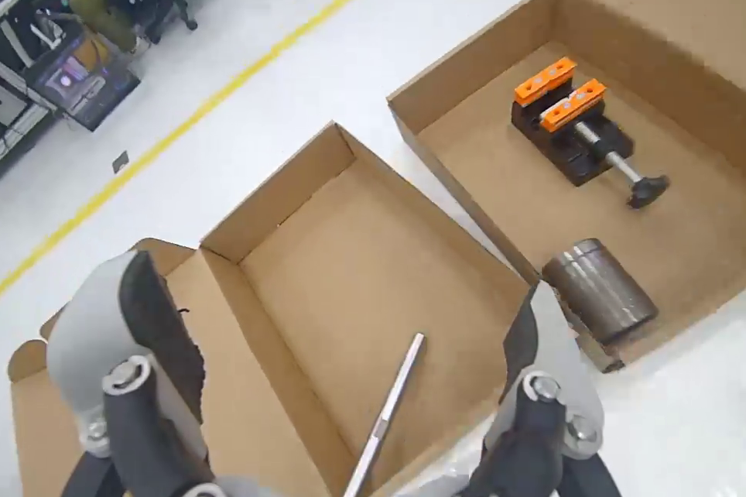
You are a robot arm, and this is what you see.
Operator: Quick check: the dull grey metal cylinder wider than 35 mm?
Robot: yes
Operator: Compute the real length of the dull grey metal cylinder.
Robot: About 72 mm.
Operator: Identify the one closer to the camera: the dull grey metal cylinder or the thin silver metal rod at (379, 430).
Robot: the dull grey metal cylinder
